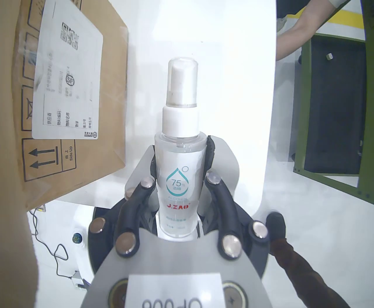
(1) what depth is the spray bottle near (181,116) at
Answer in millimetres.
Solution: About 91 millimetres.
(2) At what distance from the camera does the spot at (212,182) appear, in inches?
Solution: About 3.3 inches.
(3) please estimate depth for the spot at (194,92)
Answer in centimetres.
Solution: About 9.2 centimetres.
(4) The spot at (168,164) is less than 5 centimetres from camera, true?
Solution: No.
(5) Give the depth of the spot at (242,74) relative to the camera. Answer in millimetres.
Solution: About 206 millimetres.
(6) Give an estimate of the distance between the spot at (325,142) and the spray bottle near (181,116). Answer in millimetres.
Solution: About 898 millimetres.
